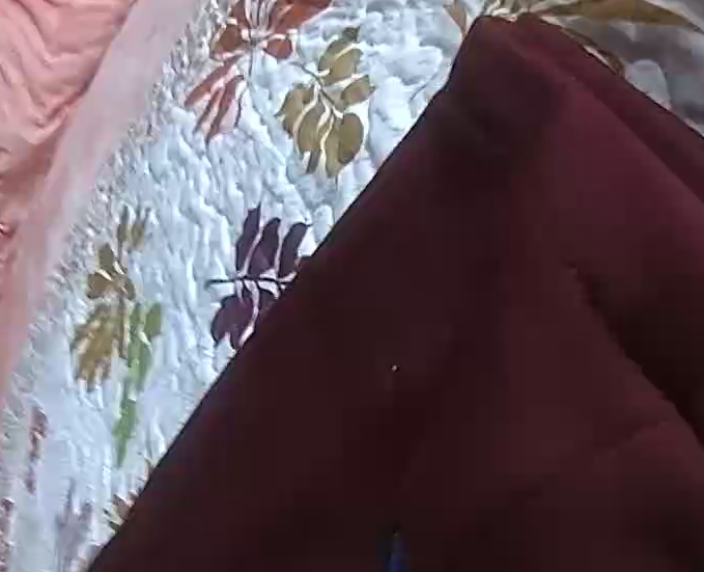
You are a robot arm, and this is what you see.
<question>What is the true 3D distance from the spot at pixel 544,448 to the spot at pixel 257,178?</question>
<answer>approx 21.1 centimeters</answer>
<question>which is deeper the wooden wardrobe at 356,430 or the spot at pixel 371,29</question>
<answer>This image doesn't seem to have a wooden wardrobe in it.</answer>
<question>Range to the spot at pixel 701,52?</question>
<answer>Depth: 11.1 centimeters.</answer>
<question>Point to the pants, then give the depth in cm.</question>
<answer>545,321, 10.3 centimeters</answer>
